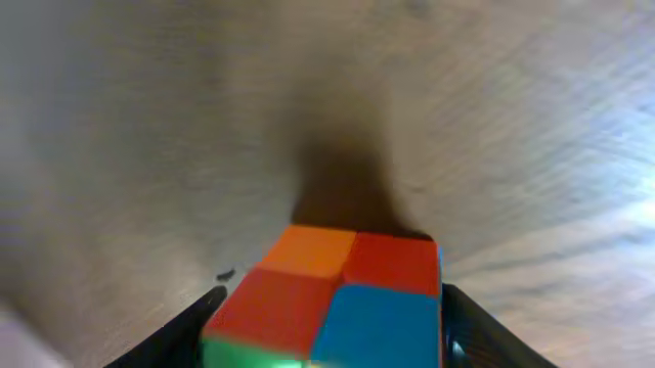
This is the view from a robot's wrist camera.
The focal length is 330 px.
The camera sees point (44, 192) at a depth of 15.4cm.
Looking through the camera, point (365, 167) is about 9.9cm away.
Measured from the camera, point (391, 323) is 6.9cm away.
